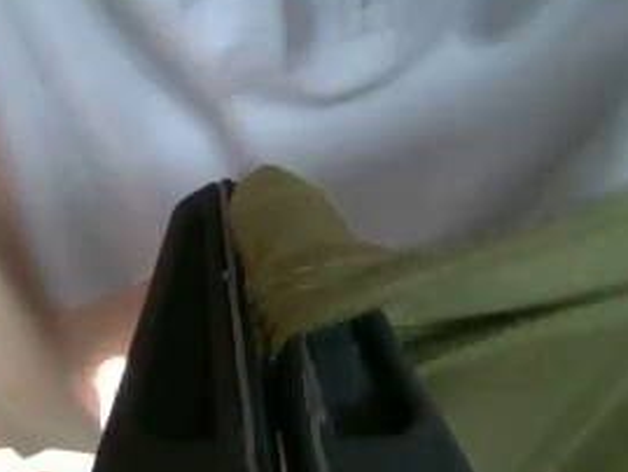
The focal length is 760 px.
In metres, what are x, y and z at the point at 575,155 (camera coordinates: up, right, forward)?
(0.053, 0.166, 0.534)

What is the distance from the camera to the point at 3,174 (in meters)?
0.661

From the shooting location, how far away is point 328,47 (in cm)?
50.8

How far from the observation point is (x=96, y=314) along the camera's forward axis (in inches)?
33.84

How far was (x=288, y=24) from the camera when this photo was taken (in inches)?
19.37

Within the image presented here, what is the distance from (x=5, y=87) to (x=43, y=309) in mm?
283

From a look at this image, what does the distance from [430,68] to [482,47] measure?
0.111ft

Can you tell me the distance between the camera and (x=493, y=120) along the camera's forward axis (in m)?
0.534

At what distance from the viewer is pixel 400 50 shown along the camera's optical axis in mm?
514

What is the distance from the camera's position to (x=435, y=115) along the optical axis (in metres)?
0.543

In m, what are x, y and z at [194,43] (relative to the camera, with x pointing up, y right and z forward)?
(0.128, -0.080, 0.502)

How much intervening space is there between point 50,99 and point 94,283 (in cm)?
26.1

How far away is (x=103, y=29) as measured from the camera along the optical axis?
53.0cm

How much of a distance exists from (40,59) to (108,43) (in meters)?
0.063

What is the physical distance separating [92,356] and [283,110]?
0.514m

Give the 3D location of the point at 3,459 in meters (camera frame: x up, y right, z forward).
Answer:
(-0.305, -0.424, 0.992)

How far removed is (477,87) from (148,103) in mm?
248

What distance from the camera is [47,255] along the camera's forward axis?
745 millimetres
